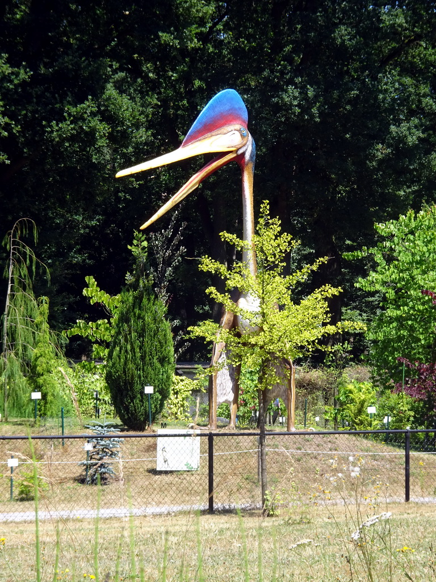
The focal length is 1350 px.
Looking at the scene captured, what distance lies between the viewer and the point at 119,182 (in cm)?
4975

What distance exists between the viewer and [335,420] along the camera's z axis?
3036cm

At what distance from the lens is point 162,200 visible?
53.3m

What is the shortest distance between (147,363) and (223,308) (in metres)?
3.84

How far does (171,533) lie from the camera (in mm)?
12828

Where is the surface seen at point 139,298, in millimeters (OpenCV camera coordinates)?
(-1569, 153, 26906)

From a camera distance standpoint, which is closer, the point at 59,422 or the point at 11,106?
the point at 59,422

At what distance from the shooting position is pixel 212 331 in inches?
698

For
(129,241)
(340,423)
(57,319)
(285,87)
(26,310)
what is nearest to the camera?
(26,310)

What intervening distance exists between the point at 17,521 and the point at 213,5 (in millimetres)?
31701

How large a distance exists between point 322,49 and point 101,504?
94.2 feet

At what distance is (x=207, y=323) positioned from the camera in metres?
17.6

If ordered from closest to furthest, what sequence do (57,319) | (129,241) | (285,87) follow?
(285,87) < (57,319) < (129,241)

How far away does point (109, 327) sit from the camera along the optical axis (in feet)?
103

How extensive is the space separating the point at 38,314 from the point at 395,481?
10022 millimetres

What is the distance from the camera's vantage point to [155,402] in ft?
84.8

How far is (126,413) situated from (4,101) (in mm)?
10731

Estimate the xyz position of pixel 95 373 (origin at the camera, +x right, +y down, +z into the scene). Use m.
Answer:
(-3.00, 2.02, 33.06)

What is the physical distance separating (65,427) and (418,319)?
7.13 meters

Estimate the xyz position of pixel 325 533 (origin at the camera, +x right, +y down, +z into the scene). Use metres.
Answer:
(1.04, 2.35, 13.10)

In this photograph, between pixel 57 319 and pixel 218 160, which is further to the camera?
pixel 57 319

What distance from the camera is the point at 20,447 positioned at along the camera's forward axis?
2269 cm
